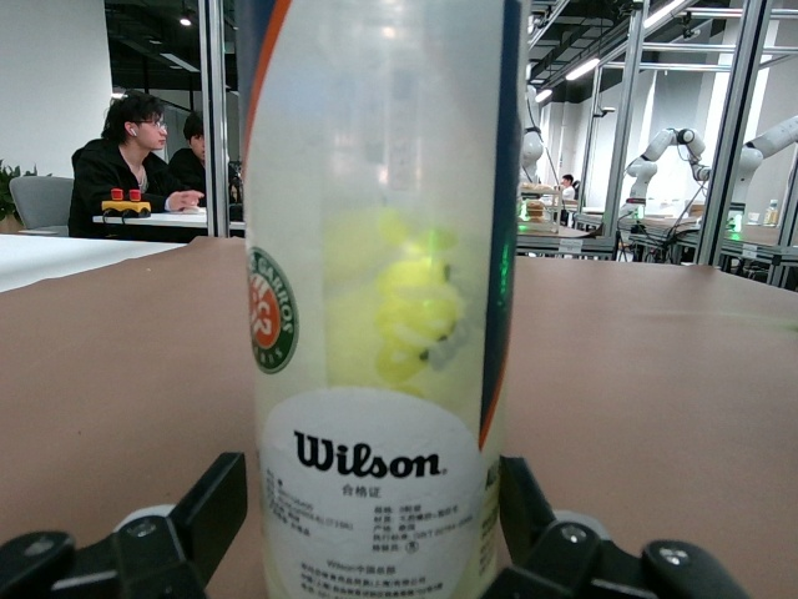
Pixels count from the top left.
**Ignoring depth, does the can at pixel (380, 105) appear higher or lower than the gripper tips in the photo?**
higher

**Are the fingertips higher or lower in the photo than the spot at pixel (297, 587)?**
higher

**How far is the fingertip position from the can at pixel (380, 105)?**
12.3 centimetres

